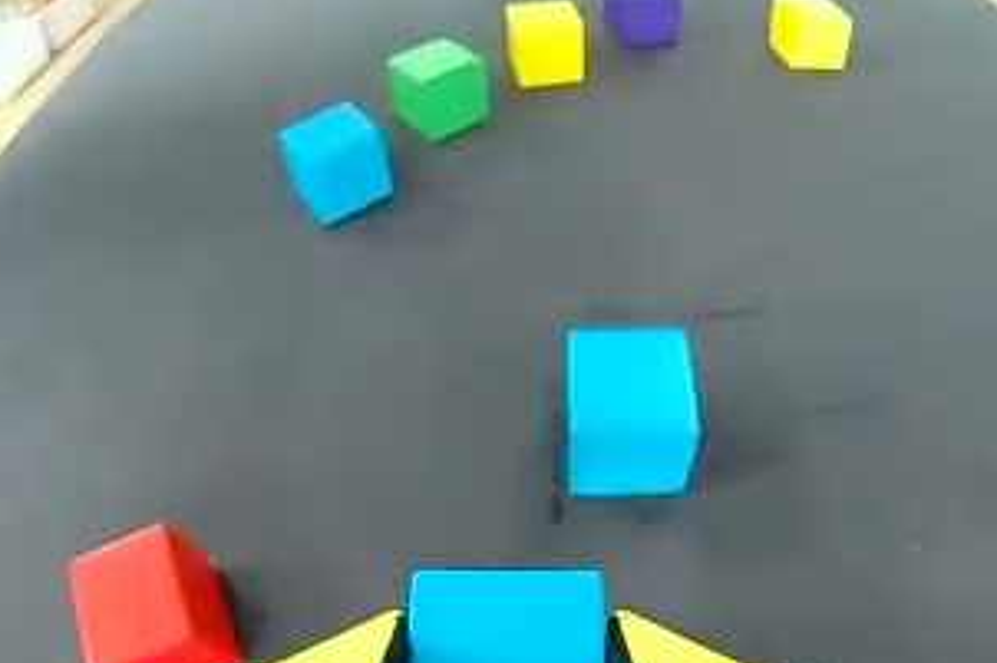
The true width of the blue cube at (x=632, y=407) is three centimetres.
The distance between the lens and the blue cube at (x=632, y=407) is sixteen centimetres.
The yellow cube at (x=546, y=31) has a depth from the camera of twenty-nine centimetres.
From the viewpoint of this photo, the green cube at (x=440, y=80) is twenty-six centimetres away.
